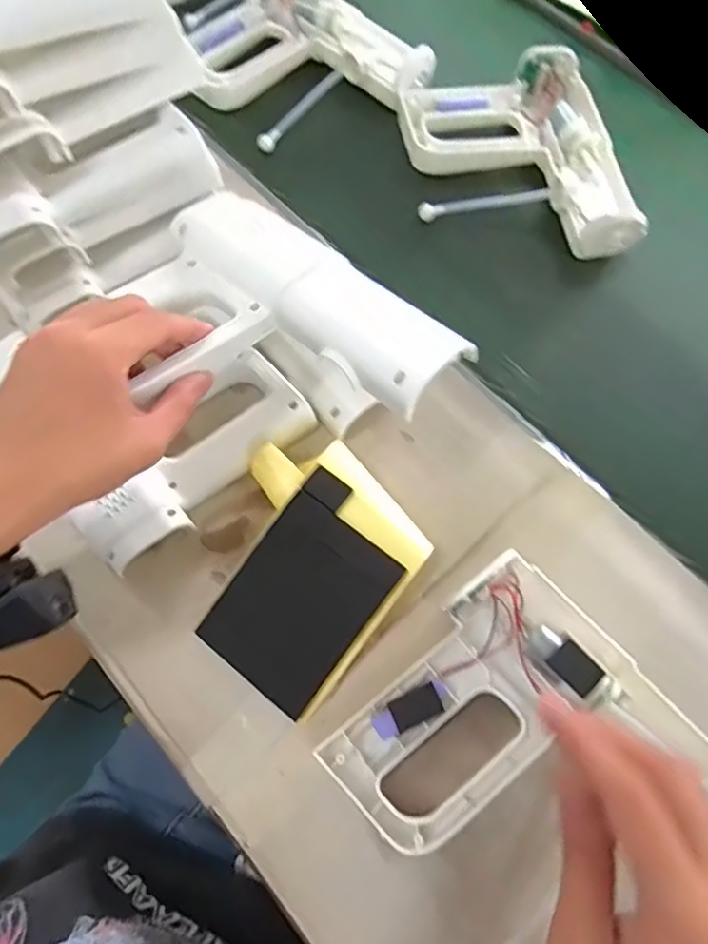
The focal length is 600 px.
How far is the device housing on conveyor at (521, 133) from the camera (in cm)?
55.4
